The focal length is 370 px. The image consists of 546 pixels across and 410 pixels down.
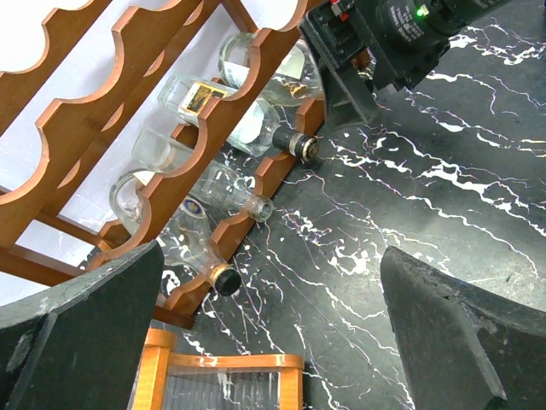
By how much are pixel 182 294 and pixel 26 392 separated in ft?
1.201

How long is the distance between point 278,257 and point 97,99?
0.820 ft

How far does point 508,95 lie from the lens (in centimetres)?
38.6

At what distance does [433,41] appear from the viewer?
282 millimetres

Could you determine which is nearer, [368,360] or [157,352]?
[157,352]

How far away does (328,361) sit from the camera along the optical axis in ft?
1.149

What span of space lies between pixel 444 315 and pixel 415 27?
248mm

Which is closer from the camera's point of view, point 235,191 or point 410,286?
point 410,286

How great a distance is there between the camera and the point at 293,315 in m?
0.390

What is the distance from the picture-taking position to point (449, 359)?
9.0 centimetres

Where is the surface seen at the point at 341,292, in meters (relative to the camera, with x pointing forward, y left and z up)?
(0.376, -0.070, -0.090)

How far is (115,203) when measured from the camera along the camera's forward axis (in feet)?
1.711

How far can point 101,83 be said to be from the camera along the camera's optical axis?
536 millimetres

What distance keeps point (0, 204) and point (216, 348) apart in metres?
0.260

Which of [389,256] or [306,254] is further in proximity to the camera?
[306,254]

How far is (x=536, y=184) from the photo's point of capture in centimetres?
33.3

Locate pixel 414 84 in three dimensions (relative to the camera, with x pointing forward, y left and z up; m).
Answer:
(0.311, -0.119, 0.102)
